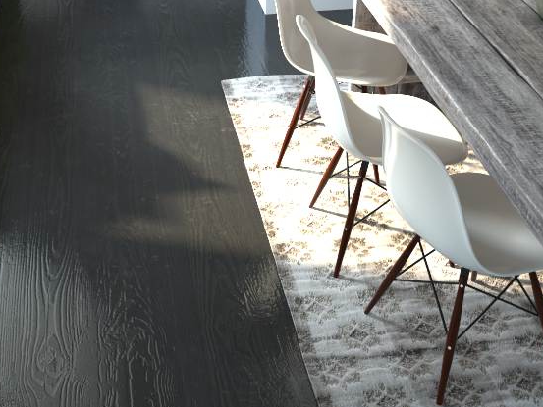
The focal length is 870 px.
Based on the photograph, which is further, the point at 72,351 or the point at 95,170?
the point at 95,170

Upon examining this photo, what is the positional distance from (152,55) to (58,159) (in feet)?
3.23

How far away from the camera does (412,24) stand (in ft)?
8.44

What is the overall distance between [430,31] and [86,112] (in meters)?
1.71

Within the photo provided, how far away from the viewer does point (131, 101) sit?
3774 millimetres

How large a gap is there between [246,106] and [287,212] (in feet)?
2.59

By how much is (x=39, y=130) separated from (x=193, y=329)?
53.4 inches

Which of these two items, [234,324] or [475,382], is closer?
[475,382]

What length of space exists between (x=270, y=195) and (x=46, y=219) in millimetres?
807

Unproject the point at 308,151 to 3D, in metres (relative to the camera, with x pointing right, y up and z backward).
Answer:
(0.15, 0.21, -3.45)

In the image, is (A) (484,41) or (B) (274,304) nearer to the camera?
(A) (484,41)

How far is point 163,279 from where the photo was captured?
2.81 m

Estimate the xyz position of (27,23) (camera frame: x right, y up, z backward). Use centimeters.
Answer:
(-128, 94, -446)

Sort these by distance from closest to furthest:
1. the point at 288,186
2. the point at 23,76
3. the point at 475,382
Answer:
the point at 475,382 < the point at 288,186 < the point at 23,76

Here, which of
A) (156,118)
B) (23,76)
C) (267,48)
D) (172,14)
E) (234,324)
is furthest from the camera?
(172,14)

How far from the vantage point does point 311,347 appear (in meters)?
2.57

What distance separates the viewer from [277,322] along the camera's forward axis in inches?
105

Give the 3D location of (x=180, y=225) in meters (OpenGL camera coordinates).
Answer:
(-0.32, -0.07, -3.05)

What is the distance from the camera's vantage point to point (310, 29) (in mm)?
2632

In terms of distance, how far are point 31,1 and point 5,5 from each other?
5.7 inches

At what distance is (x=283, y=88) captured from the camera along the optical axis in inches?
152

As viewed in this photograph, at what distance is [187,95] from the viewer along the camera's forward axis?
3.83 metres

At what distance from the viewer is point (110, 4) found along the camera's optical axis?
4677 millimetres
